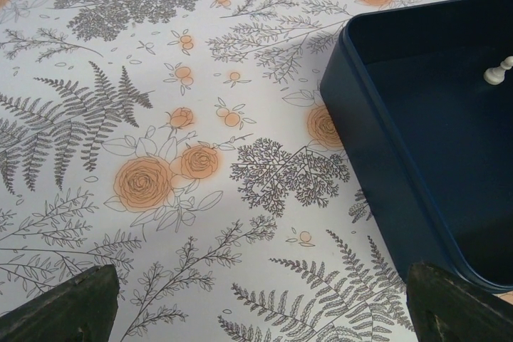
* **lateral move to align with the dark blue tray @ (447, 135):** 0.15 m right.
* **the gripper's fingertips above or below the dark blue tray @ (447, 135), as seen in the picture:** Below.
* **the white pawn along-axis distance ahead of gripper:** 0.20 m.
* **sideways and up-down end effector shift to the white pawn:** 0.20 m right, 0.04 m up.
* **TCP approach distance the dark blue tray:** 0.16 m.
